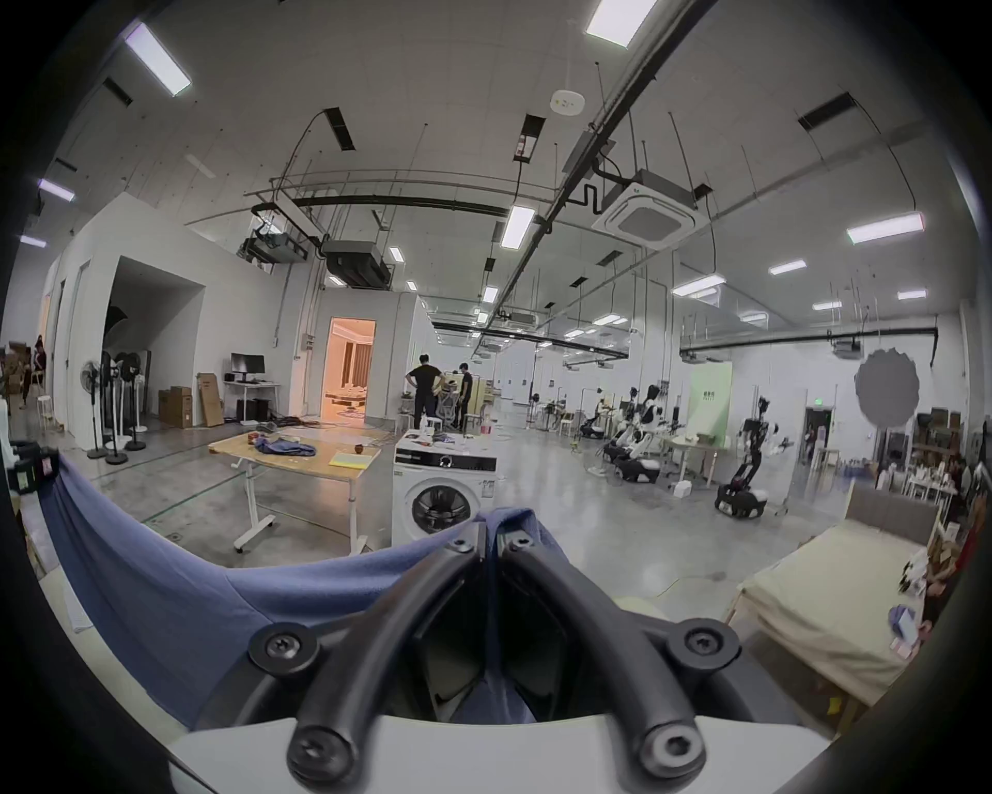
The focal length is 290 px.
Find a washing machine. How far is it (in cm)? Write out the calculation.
Pixel: (444, 484)
Edge pixels: (393, 488), (495, 490)
Span in the image = sqrt((495 - 393)^2 + (490 - 488)^2) = 102 px
Physical span: about 59.3 cm
Depth = focal length * physical span / span in the image = 290 * 59.3 / 102 = 168.6 cm
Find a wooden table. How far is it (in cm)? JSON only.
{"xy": [297, 463], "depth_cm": 129.9}
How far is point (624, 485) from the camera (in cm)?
408.5
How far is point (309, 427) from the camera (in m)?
4.96
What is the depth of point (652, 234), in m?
2.84
